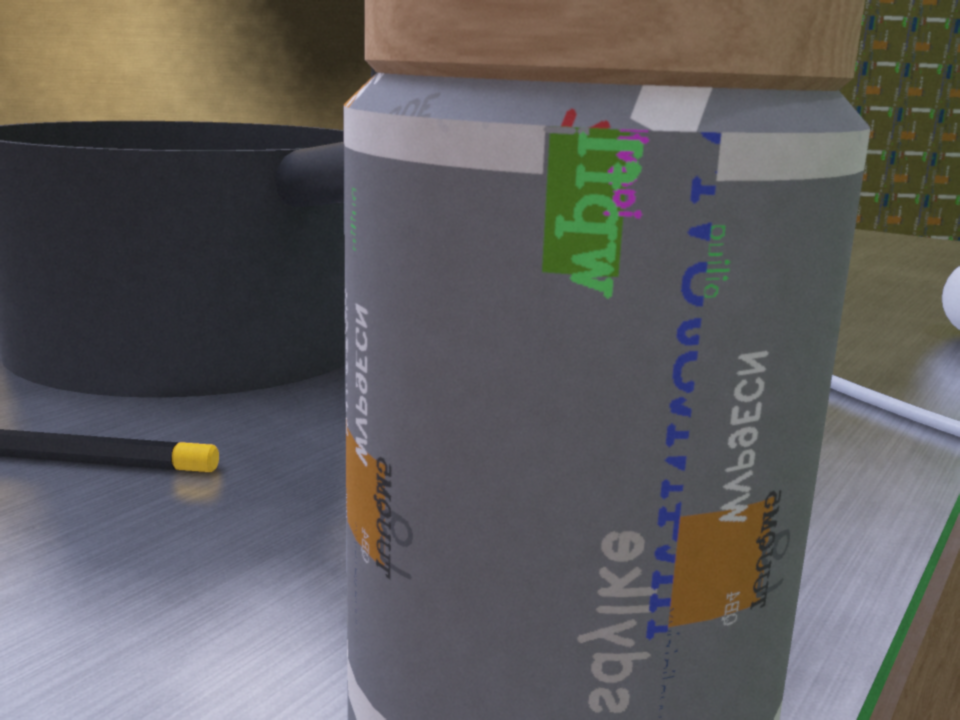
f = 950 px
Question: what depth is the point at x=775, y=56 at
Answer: 12.0 cm

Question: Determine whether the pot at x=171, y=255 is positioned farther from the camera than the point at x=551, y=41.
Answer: Yep

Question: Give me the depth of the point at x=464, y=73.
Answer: 12.5 cm

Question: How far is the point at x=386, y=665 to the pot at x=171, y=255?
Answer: 24.0 cm

